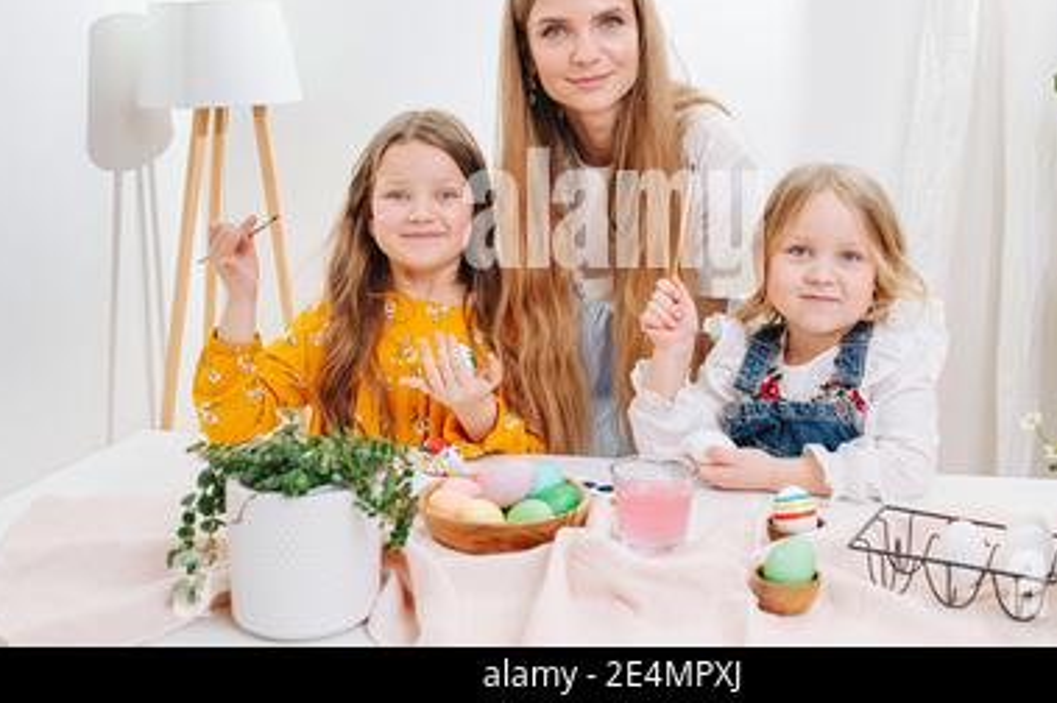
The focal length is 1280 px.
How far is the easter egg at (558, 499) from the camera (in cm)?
139.7
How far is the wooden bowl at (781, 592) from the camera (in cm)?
117.0
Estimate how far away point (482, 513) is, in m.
1.338
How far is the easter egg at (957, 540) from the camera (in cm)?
123.3
